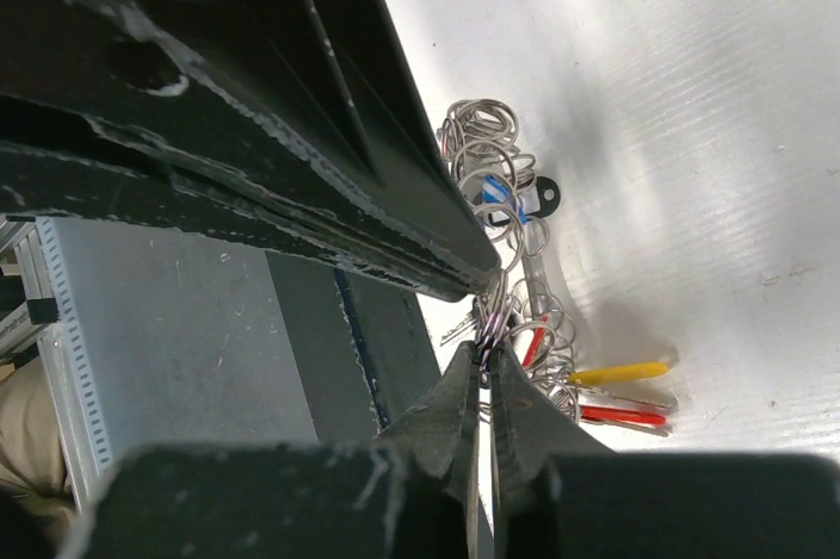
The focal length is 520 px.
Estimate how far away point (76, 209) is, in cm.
8.9
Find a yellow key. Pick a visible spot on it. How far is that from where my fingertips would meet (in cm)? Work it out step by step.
Where the fingertips would meet: at (486, 352), depth ~ 14.9 cm
Yellow key: at (647, 370), depth ~ 25.4 cm
Forward = object depth - fingertip depth = 25.4 - 14.9 = 10.5 cm
Right of the fingertips ~ 7.8 cm
Down from the fingertips ~ 2.1 cm
Total distance = sqrt(forward**2 + right**2 + down**2) = sqrt(10.5**2 + 7.8**2 + 2.1**2) = 13.2 cm
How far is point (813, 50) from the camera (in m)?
0.212
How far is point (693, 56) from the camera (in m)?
0.235
